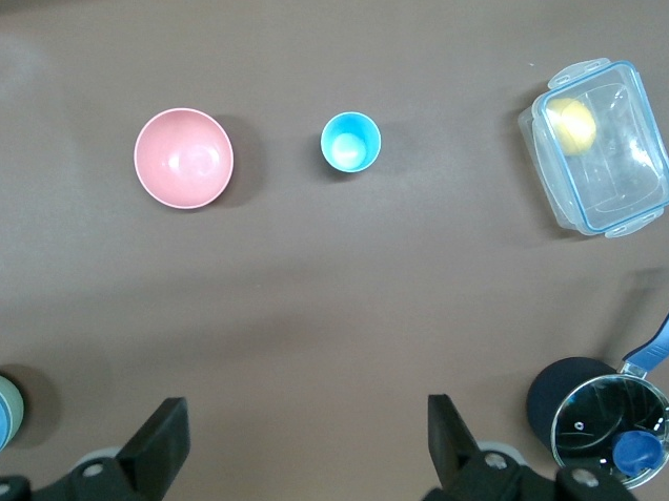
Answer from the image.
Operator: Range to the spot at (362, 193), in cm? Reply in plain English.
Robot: The range from the camera to the spot at (362, 193) is 60.7cm.
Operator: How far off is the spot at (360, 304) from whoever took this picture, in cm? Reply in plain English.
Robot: The spot at (360, 304) lies at roughly 62.3cm from the camera.
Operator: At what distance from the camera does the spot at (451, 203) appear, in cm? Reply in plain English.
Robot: From the lens, the spot at (451, 203) is about 60.8cm away.
